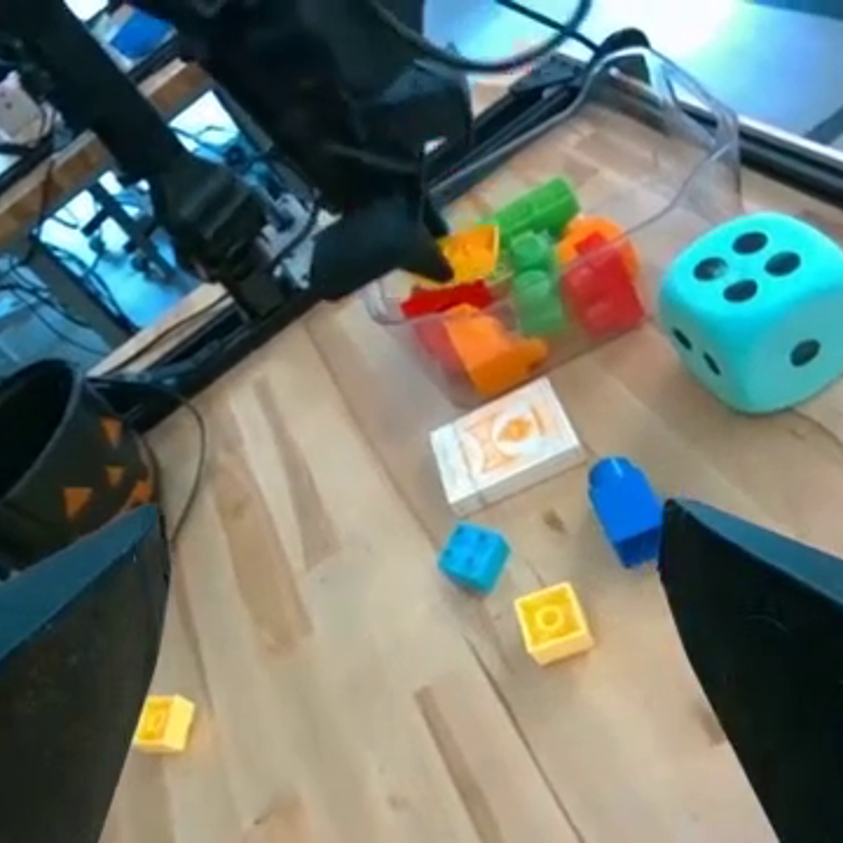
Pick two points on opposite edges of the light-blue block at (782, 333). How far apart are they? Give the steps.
True size ≈ 10.7 cm
Edge pixels: (714, 231), (820, 390)
Size in pixels = √((820 − 714)² + (390 − 231)²) = 191 px
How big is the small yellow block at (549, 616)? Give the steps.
True size ≈ 3.6 cm
Edge pixels: (541, 592), (563, 656)
Size in pixels = √((563 − 541)² + (656 − 592)²) = 68 px
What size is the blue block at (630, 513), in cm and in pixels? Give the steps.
True size ≈ 6.0 cm
Edge pixels: (606, 460), (650, 558)
Size in pixels = √((650 − 606)² + (558 − 460)²) = 107 px
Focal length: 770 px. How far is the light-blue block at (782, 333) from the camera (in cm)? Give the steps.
Depth = focal length × true size / size in pixels = 770 × 10.7 / 191 = 43.1 cm
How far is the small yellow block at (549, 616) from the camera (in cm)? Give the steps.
Depth = focal length × true size / size in pixels = 770 × 3.6 / 68 = 40.8 cm
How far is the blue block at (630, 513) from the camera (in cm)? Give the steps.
Depth = focal length × true size / size in pixels = 770 × 6.0 / 107 = 43.2 cm
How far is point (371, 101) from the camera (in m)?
0.41
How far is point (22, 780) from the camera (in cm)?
6.7
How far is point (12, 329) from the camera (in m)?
3.43
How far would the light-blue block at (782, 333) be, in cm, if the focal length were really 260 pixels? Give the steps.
Depth = focal length × true size / size in pixels = 260 × 10.7 / 191 = 14.6 cm
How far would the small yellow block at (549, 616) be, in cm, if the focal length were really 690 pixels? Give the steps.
Depth = focal length × true size / size in pixels = 690 × 3.6 / 68 = 36.5 cm
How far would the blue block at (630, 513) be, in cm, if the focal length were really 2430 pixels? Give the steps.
Depth = focal length × true size / size in pixels = 2430 × 6.0 / 107 = 136.3 cm
